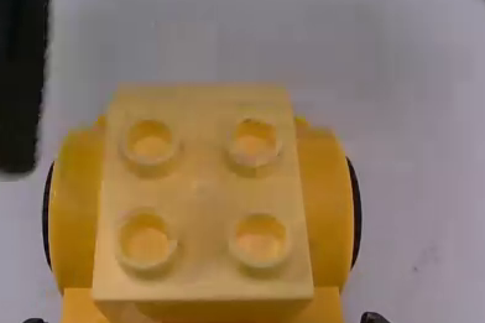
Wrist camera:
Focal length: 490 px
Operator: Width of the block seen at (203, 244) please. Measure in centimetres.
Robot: about 3.2 cm
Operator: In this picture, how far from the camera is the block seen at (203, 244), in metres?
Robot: about 0.073 m
